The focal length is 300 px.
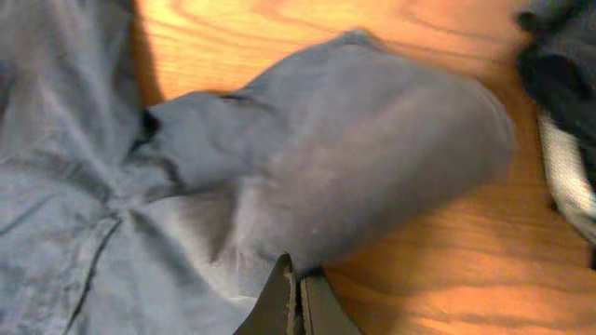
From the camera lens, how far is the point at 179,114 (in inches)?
11.40

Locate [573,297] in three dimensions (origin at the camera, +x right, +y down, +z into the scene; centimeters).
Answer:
(18.7, 8.8, 20.2)

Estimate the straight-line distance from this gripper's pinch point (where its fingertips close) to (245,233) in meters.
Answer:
0.160

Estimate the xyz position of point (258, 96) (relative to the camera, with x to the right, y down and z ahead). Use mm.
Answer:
(-33, -63, 275)

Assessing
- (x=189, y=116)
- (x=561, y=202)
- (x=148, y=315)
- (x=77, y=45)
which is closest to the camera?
(x=561, y=202)

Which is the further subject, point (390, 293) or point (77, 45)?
point (77, 45)

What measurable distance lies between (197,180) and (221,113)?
0.063 meters

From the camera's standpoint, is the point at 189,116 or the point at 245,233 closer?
the point at 245,233

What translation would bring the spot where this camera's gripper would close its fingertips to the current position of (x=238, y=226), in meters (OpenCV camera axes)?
(-0.047, 0.015, 0.156)

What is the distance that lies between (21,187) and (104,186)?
0.342ft

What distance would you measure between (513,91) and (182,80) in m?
0.297

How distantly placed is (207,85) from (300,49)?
0.097 meters

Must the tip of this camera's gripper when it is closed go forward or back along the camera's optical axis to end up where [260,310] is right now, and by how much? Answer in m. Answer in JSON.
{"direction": "back", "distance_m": 0.032}

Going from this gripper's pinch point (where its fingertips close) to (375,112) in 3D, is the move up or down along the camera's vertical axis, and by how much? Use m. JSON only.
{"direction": "up", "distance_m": 0.078}

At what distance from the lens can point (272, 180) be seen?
25.6 centimetres

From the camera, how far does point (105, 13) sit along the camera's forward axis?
340 mm

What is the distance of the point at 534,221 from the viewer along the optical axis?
21.6cm

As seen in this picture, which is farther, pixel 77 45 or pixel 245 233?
pixel 77 45

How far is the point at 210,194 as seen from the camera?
262 mm

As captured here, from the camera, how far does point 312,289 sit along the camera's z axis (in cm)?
7.1

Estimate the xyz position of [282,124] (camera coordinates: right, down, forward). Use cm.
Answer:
(-1.1, -3.6, 26.2)

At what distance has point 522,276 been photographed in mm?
210

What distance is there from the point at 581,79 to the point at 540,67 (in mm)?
23

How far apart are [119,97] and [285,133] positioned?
0.594 ft

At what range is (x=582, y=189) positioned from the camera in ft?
0.646

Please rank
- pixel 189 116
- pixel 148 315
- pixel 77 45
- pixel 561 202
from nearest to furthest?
pixel 561 202 < pixel 148 315 < pixel 189 116 < pixel 77 45

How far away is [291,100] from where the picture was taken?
26.6 centimetres
